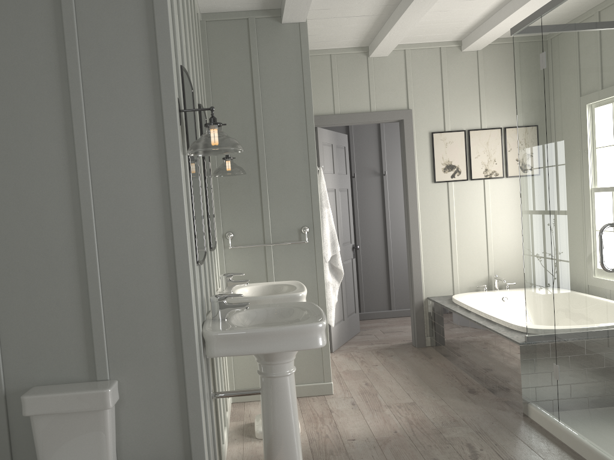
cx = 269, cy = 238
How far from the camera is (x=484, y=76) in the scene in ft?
15.9

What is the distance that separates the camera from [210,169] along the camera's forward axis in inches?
135

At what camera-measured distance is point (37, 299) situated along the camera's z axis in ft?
6.64

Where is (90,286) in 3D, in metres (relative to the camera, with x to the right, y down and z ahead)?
(-0.68, 0.18, 2.02)

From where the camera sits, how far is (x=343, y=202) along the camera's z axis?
17.6ft

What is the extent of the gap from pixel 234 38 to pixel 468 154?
245 centimetres

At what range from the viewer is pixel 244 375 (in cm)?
386

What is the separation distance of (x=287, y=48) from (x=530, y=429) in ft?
9.51

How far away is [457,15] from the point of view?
163 inches

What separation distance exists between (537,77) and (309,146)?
1488 mm

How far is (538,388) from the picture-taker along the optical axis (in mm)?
3166

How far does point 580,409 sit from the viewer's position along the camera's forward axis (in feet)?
9.04

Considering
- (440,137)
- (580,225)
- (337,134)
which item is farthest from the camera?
(337,134)

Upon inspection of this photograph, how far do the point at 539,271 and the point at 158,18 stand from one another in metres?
2.46

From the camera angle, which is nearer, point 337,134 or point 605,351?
point 605,351

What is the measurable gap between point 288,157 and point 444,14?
5.57 ft

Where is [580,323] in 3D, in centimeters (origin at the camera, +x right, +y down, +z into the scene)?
(158, 44, 270)

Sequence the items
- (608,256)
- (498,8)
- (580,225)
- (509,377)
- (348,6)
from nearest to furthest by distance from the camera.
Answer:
(608,256), (580,225), (509,377), (348,6), (498,8)

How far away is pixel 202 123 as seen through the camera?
3024 millimetres

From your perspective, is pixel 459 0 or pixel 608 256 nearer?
pixel 608 256

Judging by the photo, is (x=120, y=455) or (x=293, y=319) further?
(x=293, y=319)

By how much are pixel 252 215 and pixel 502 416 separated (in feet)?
6.85

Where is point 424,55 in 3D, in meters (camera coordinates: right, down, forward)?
(1.41, -1.66, 4.80)
